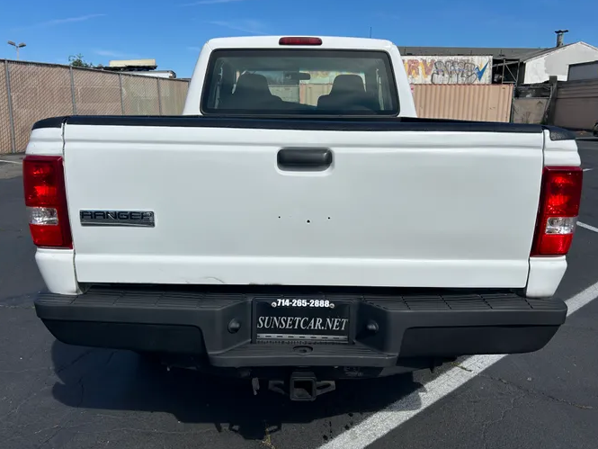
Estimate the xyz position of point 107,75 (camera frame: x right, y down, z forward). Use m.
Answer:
(-6.89, -5.37, 18.80)

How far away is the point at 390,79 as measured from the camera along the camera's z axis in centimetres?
415

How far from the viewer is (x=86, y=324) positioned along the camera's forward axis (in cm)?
234

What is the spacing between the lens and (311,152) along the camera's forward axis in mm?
2265

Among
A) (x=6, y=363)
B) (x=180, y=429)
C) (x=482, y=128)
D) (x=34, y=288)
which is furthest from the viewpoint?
(x=34, y=288)

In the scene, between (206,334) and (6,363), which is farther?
(6,363)

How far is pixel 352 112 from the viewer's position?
391cm

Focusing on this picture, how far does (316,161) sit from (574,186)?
1.13m

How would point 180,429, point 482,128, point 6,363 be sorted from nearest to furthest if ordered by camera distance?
point 482,128 < point 180,429 < point 6,363

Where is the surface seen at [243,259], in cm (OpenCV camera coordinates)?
(-25, 16, 237)

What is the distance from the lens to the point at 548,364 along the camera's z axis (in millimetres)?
3738

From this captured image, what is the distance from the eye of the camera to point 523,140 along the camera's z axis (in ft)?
7.34

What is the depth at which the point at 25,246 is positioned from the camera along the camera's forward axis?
21.2ft

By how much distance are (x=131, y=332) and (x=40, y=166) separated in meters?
0.83

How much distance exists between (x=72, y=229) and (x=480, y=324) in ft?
6.12

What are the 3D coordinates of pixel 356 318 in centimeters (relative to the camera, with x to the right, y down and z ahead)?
(26, 43, 237)

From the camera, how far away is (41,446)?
277 cm

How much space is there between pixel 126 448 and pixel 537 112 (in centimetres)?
3473

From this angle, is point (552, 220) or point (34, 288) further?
point (34, 288)

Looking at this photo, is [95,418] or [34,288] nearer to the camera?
[95,418]

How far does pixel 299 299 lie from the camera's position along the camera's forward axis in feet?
7.74

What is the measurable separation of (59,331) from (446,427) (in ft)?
6.99

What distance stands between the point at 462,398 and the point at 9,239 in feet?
19.5
